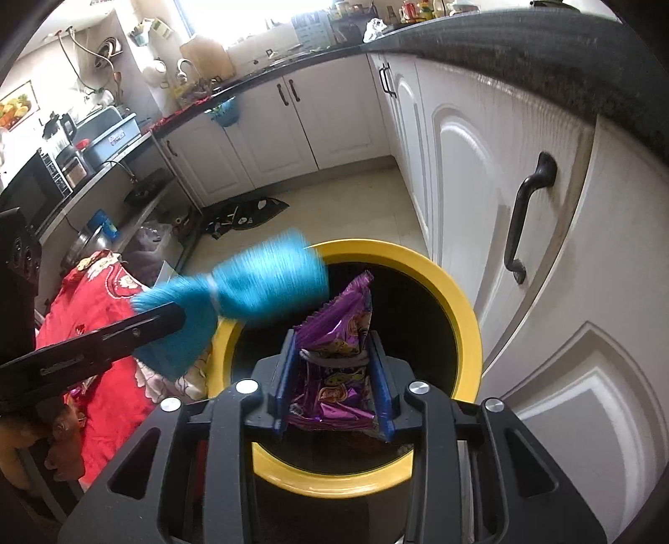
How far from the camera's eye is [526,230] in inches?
6.61

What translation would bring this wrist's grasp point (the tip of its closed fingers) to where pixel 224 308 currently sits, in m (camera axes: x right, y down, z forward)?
(-0.074, -0.014, 0.033)

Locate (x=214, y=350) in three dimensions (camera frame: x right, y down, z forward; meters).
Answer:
(-0.127, 0.081, 0.248)

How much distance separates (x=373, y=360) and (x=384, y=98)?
3.724 feet

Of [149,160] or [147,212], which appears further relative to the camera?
[149,160]

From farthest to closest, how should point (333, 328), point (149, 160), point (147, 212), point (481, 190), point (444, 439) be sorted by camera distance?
point (149, 160)
point (147, 212)
point (481, 190)
point (333, 328)
point (444, 439)

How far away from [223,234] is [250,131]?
0.62 meters

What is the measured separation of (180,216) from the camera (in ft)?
4.48

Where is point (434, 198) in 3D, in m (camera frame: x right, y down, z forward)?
(0.229, -0.171, 0.527)

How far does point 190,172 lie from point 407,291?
159.1 centimetres

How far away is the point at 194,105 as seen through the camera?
1.01 metres

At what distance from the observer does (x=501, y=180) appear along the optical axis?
7.57 inches

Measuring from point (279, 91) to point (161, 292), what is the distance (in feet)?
4.14

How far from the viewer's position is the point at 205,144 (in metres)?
1.21

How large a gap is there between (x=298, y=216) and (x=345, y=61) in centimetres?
84.2

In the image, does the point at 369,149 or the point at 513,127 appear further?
the point at 369,149

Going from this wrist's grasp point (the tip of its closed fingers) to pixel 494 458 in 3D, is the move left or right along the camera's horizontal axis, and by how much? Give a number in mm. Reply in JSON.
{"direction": "right", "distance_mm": 41}

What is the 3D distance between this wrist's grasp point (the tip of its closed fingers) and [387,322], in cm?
23.6

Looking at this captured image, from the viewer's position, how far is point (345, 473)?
0.16 metres

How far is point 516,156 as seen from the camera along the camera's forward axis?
15.1cm

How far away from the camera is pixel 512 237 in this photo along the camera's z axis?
0.527 feet

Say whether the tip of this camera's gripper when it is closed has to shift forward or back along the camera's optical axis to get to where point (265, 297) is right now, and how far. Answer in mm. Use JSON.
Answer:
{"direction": "forward", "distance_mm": 46}

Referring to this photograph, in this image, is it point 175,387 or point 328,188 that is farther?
point 328,188

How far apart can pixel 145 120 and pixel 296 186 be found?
1.14 meters

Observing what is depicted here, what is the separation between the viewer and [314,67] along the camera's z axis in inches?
35.88

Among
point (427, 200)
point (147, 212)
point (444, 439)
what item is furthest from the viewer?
point (147, 212)

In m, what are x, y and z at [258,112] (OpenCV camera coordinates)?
(-0.381, -0.837, 1.093)
